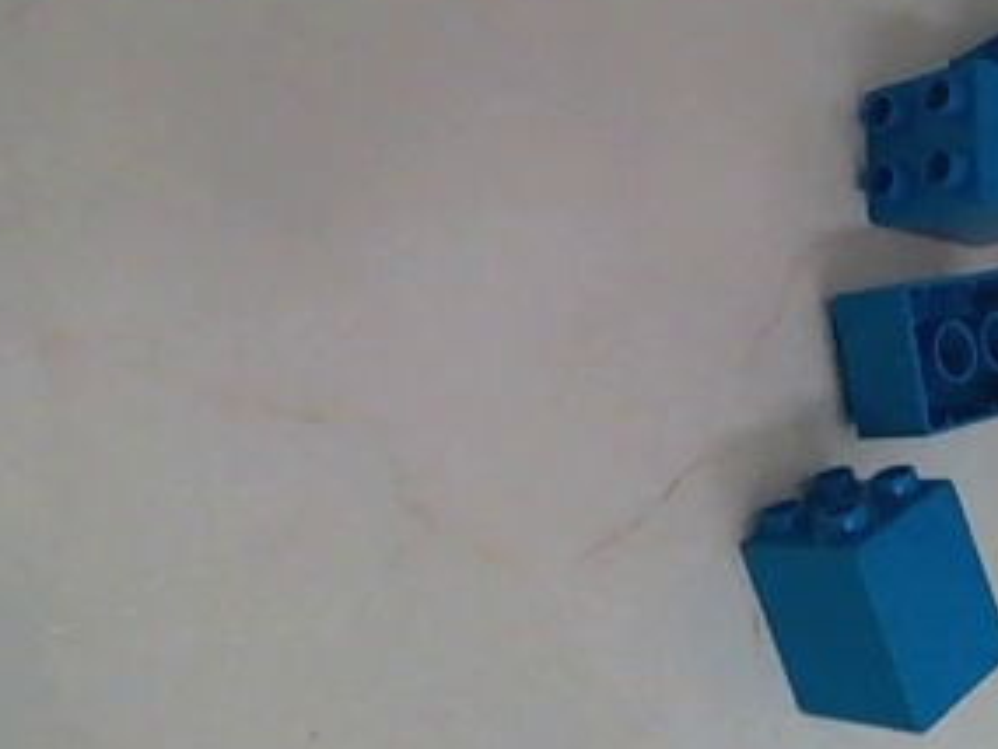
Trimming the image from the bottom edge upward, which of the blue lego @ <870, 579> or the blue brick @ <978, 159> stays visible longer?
the blue brick
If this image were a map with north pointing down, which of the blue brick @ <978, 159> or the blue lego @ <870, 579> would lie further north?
the blue lego
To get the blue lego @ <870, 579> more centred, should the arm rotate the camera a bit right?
yes
